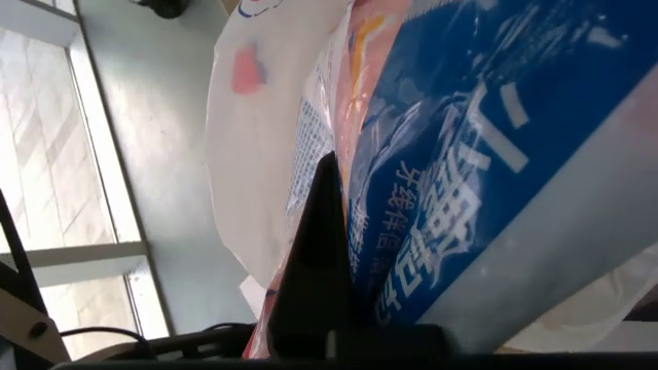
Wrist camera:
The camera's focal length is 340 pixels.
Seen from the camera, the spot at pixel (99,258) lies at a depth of 5 ft.
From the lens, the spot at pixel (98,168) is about 6 ft away.
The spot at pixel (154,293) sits 5 ft from the camera.
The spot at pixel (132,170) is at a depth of 6 ft.
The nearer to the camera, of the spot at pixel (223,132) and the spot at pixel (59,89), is the spot at pixel (223,132).
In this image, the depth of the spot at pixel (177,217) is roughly 5 ft.
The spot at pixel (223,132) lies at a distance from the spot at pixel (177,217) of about 5 ft.
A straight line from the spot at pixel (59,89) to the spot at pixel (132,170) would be 3 ft long.
